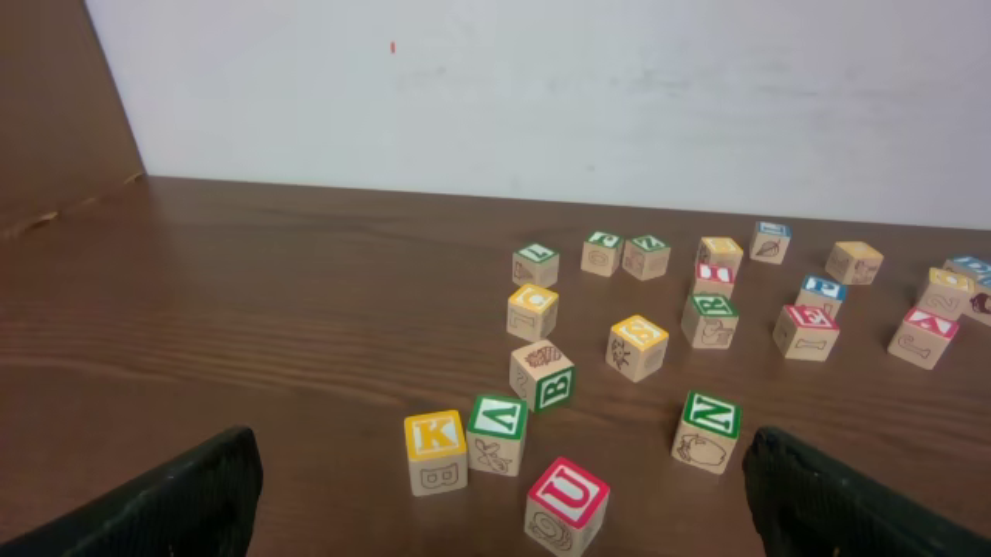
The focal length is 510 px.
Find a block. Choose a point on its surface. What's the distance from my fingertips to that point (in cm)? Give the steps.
Where the fingertips would meet: pixel (494, 456), depth ≈ 9.5 cm
Block: pixel (569, 494), depth ≈ 23.9 cm
Ahead = object depth - fingertip depth = 23.9 - 9.5 = 14.4 cm
Right of the fingertips ≈ 3.4 cm
Down from the fingertips ≈ 6.9 cm
Straight-line distance = √(ahead² + right² + down²) = √(14.4² + 3.4² + 6.9²) = 16.3 cm
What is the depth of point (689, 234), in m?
0.547
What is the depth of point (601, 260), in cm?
46.2
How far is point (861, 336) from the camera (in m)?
0.399
